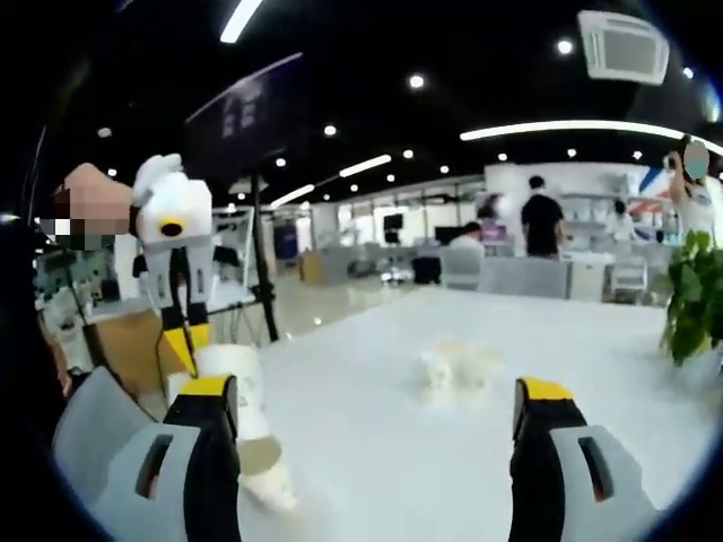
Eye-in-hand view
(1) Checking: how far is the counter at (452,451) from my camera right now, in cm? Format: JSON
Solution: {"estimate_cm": 25.4}
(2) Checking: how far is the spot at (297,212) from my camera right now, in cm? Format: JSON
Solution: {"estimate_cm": 554.0}
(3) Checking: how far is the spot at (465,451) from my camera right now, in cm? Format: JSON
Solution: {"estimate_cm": 24.8}
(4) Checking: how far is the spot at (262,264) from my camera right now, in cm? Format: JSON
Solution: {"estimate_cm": 75.8}
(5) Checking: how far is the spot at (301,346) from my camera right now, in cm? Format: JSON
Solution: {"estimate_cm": 64.8}
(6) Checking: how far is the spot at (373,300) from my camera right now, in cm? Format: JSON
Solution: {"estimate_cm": 432.2}
